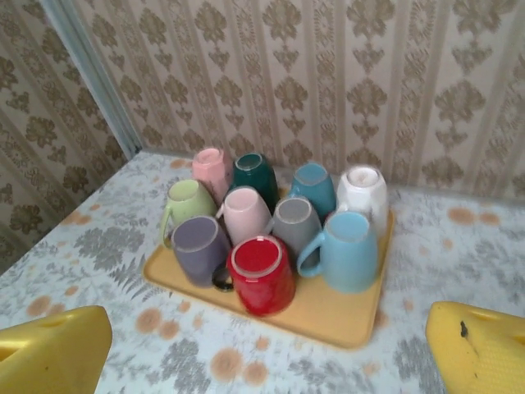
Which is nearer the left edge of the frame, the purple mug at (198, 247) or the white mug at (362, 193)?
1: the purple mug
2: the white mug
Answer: 1
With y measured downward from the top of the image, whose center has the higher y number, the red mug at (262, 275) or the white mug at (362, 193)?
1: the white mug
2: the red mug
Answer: 2
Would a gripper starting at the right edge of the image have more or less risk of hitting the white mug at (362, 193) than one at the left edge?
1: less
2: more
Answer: 2
